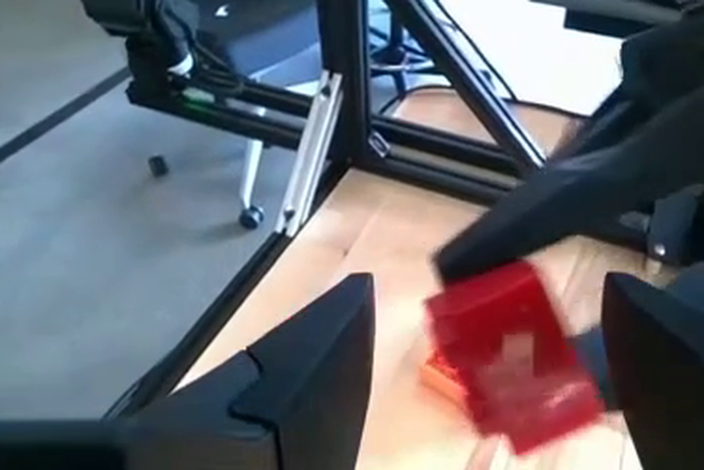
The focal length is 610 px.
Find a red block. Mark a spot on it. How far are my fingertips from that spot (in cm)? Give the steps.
Where the fingertips would meet: pixel (498, 297), depth ~ 10.9 cm
Red block: pixel (511, 350), depth ~ 10.9 cm
Ahead = object depth - fingertip depth = 10.9 - 10.9 = 0.0 cm
Right of the fingertips ~ 0.2 cm
Down from the fingertips ~ 1.0 cm
Distance = sqrt(ahead**2 + right**2 + down**2) = sqrt(0.0**2 + 0.2**2 + 1.0**2) = 1.0 cm
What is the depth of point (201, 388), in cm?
6.4
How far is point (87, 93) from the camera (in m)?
2.180
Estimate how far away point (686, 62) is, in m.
0.129
